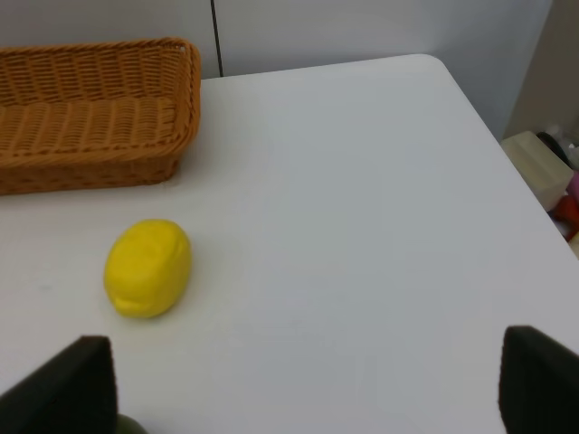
### Robot self-check: advance 40 centimeters in gripper direction; still short of the lemon at x=147, y=268? Answer in JSON.
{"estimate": false}

### Sideways move to line up with the lemon at x=147, y=268, please. Measure in cm. Answer in JSON. Positive means right.
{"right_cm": -10.7}

